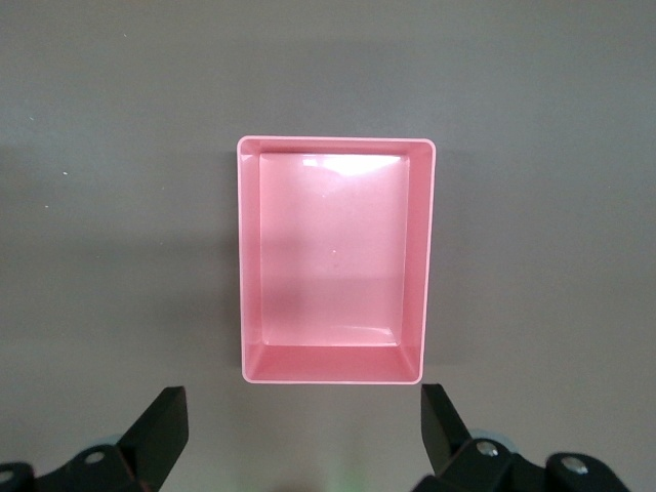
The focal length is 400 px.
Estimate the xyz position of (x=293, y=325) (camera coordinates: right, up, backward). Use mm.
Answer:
(-57, -122, -620)

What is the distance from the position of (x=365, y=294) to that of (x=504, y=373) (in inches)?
10.41

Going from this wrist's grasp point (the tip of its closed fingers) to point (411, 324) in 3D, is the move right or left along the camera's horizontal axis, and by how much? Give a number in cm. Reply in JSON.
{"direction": "right", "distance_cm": 12.6}

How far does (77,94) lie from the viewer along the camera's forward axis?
1.831 ft

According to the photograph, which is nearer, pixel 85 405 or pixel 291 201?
pixel 291 201

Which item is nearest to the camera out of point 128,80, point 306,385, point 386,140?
point 386,140

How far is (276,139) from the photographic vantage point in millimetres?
485

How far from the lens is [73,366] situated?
626mm

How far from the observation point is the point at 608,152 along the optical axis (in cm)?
57.9

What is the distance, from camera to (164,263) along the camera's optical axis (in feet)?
1.969

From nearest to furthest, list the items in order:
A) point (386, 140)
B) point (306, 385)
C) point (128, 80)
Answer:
point (386, 140), point (128, 80), point (306, 385)

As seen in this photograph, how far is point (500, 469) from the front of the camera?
96 mm

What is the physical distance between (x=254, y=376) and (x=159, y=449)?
43.1 centimetres

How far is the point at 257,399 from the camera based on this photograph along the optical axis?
63.9 centimetres

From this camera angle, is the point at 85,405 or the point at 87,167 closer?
the point at 87,167

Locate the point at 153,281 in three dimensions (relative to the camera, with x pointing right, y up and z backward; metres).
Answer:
(-0.271, -0.052, -0.605)

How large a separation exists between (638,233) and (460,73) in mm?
366

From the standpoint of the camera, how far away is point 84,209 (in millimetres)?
585

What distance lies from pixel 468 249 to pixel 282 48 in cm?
39.8

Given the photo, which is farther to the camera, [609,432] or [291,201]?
[609,432]

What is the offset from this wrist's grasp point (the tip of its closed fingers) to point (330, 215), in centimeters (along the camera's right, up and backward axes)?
(1.1, 10.7, -42.6)

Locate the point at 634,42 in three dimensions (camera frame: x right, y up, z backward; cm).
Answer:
(42.8, 28.8, -55.4)

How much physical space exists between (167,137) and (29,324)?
0.368 meters

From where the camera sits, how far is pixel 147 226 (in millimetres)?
590

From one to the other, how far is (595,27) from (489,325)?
0.453 metres

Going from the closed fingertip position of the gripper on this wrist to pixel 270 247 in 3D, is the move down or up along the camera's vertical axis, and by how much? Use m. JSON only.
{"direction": "up", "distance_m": 0.060}

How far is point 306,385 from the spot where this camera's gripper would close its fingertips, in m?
0.500
